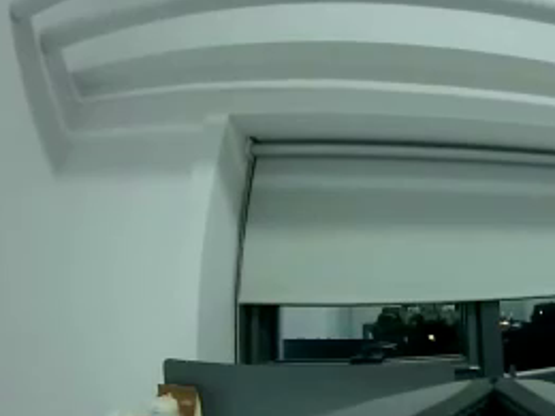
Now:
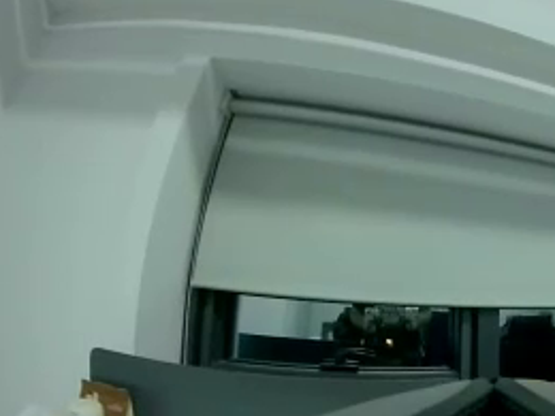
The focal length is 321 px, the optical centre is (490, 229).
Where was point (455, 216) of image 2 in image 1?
[457, 223]
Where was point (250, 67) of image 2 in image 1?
[267, 117]
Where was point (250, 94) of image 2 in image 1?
[269, 138]
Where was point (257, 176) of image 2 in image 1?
[284, 206]
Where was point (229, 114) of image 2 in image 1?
[252, 157]
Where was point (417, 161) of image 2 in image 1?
[419, 178]
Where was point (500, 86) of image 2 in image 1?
[483, 103]
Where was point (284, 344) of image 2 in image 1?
[325, 344]
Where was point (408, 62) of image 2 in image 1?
[399, 95]
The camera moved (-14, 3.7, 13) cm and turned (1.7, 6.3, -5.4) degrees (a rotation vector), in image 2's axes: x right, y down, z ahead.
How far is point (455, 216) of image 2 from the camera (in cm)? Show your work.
In image 1: (457, 223)
Lens distortion: small
Corrected for the turn = (457, 223) rotated by (-1.7, -6.3, 5.4) degrees = (421, 228)
Shift in x = 421 - 455 = -34 px
Pixels from centre = 421 - 490 = -69 px
Depth = (focal length * move right - pixels from centre * move ahead) / shift = (321 * (-14) - (-69) * 13) / (-34) = (-4494 - (-897)) / (-34) = -3597 / (-34) = 105.8 cm
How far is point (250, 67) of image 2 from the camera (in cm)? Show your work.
In image 1: (267, 117)
Lens distortion: too large to triangulate
Depth by eye ≈ 74.2 cm
